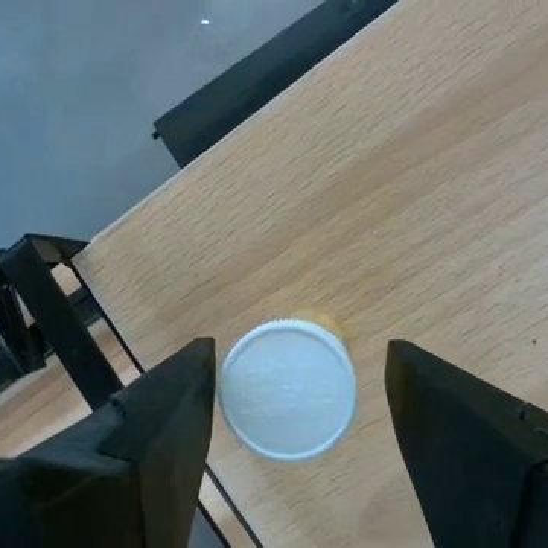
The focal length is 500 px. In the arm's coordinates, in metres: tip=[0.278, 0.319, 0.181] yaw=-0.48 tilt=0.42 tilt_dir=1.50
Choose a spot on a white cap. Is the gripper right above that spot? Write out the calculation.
White cap: at (291, 387)
Spot straight below the gripper: (310, 363)
Error right in the picture ~ -0.001 m
Error up in the picture ~ 0.000 m
Picture right, in the arm's axes = (cos(yaw), sin(yaw)) = (cos(-0.48), sin(-0.48)) = (0.887, -0.462)
Picture up, in the arm's axes = (-sin(yaw), cos(yaw)) = (0.462, 0.887)
Move = error right * picture right + error up * picture up = -0.001 * (0.887, -0.462) + 0.000 * (0.462, 0.887) = (-0.001, 0.000) m
Target = tip + move = (0.278, 0.319) + (-0.001, 0.000) = (0.277, 0.319) m
Distance to move = sqrt((-0.001)**2 + 0.000**2) = 0.001 m
Lined up (within 0.02 m)? 0.001 < 0.02, so yes
